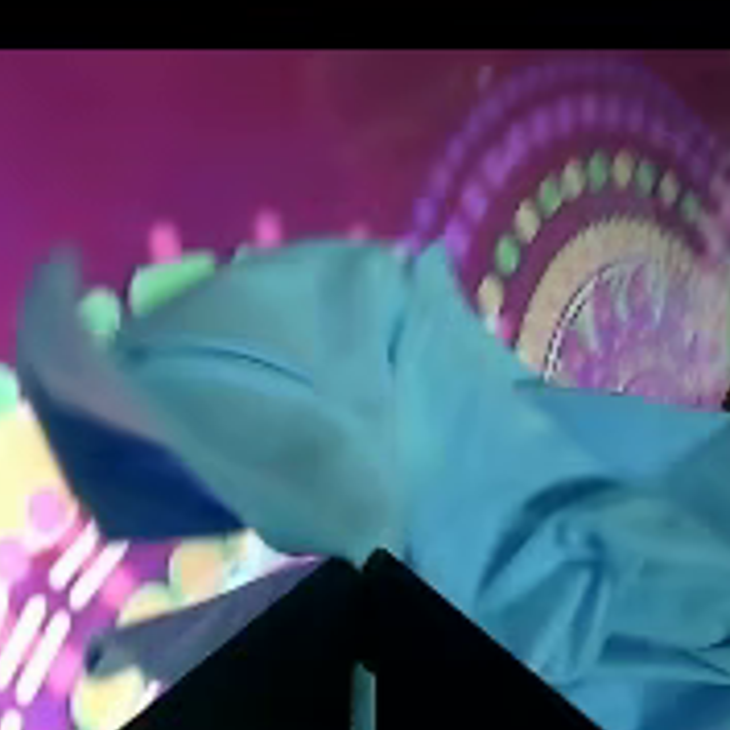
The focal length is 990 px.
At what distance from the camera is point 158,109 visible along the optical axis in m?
0.542

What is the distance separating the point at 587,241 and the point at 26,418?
501 mm

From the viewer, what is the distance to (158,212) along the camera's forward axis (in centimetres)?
53.3

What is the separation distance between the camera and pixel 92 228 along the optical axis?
1.660 feet

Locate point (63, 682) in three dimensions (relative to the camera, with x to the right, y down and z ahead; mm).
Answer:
(-140, 148, 453)

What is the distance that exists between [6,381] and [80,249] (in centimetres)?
8.0

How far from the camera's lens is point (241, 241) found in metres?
0.575

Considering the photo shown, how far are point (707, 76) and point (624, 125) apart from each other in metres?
0.185

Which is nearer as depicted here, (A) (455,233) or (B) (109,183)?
(B) (109,183)

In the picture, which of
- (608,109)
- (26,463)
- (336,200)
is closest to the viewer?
(26,463)

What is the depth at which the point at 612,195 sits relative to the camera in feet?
2.794

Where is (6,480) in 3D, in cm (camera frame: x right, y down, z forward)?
(-16.6, 5.3, 45.4)

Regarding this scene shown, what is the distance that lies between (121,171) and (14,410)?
140 mm

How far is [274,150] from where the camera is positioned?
0.594 meters

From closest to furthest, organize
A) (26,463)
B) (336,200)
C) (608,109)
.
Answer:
(26,463) → (336,200) → (608,109)

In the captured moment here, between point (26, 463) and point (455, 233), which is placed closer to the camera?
point (26, 463)

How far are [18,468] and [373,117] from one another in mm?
334

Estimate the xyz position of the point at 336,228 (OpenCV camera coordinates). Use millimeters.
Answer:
(-18, -86, 628)

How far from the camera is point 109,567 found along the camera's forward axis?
1.565 feet

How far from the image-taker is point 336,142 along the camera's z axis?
631 millimetres

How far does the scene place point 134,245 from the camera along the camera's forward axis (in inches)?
20.65

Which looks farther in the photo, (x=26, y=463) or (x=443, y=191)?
(x=443, y=191)

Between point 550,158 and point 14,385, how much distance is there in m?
0.493
